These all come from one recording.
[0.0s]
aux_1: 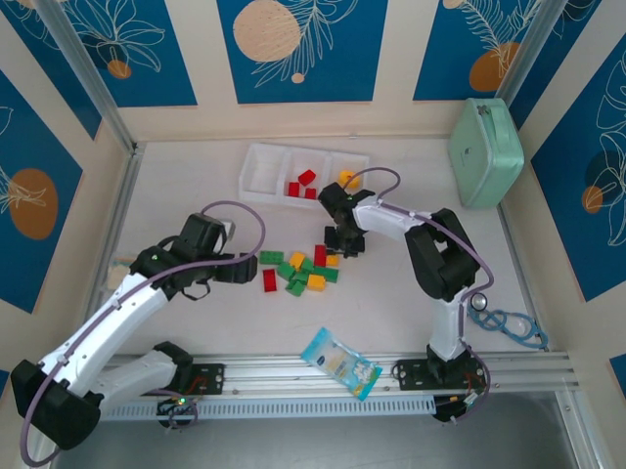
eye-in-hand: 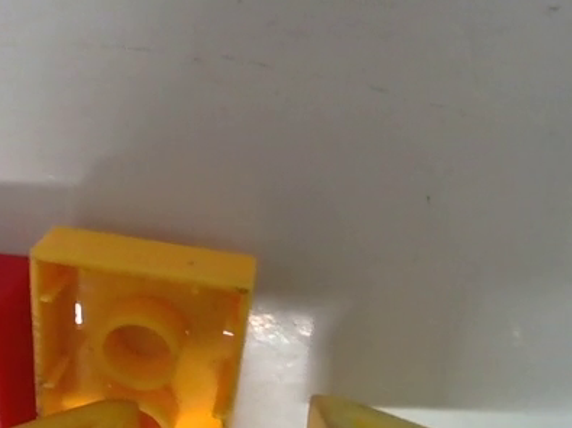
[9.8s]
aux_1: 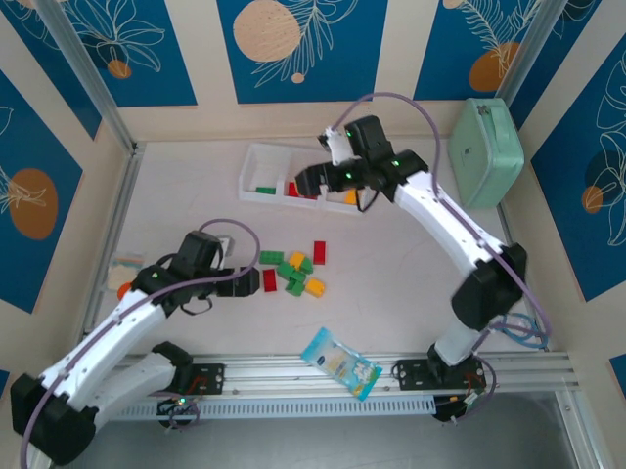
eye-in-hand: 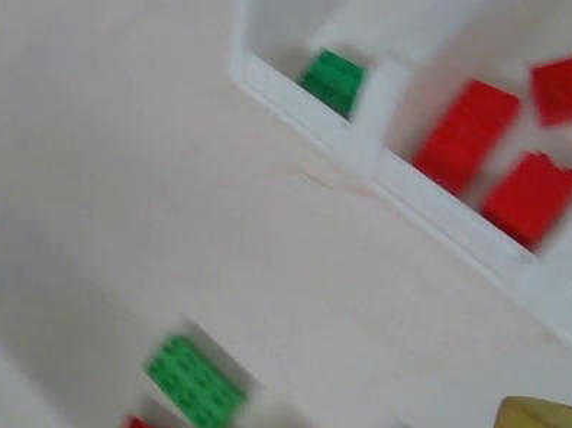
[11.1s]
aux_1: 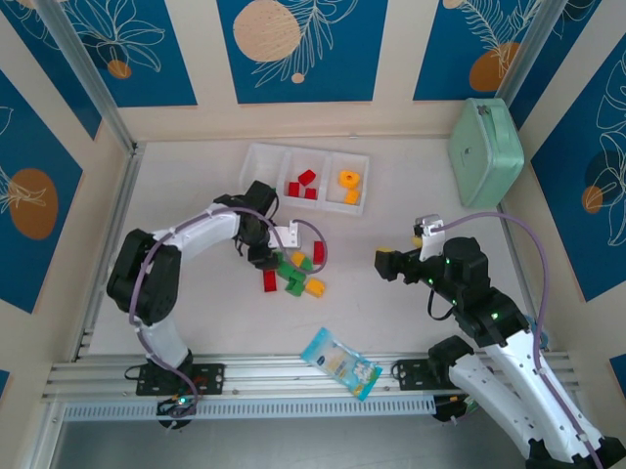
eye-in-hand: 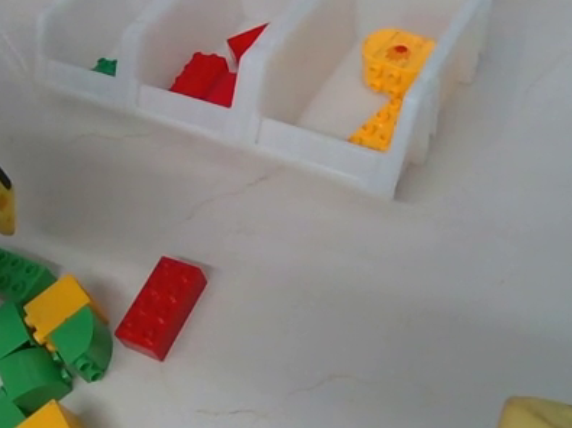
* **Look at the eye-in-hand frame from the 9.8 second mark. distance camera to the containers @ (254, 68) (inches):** 15
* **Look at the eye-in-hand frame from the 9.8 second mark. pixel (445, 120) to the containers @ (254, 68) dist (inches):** 5
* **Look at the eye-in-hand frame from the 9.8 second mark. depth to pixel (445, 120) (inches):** 14
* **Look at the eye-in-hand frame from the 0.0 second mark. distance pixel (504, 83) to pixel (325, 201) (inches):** 1
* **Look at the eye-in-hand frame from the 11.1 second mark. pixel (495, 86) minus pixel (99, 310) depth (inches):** 3
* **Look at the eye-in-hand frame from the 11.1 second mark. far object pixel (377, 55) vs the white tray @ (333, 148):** pixel (377, 55)
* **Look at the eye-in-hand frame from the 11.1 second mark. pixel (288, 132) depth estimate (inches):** 16
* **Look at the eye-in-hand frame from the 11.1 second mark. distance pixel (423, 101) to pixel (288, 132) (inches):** 4
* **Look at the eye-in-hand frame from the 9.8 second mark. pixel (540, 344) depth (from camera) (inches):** 13
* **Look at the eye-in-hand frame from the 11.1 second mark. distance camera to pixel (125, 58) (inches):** 18
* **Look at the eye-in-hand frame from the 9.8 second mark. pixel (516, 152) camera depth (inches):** 14
